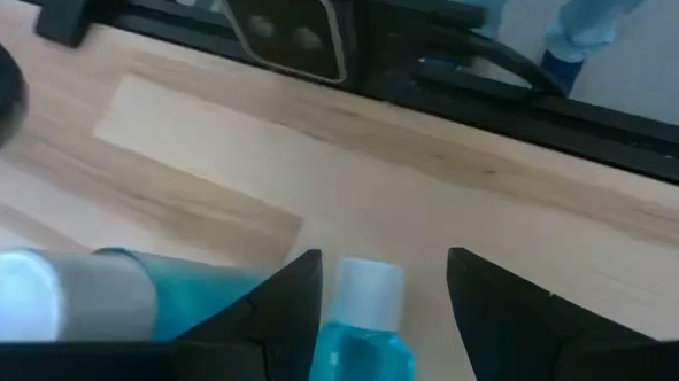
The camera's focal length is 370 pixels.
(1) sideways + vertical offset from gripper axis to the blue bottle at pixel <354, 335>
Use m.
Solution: Left: 0.010 m / down: 0.018 m
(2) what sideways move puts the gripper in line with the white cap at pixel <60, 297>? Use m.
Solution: Left: 0.053 m
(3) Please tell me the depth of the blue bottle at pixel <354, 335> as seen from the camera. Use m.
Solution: 0.105 m
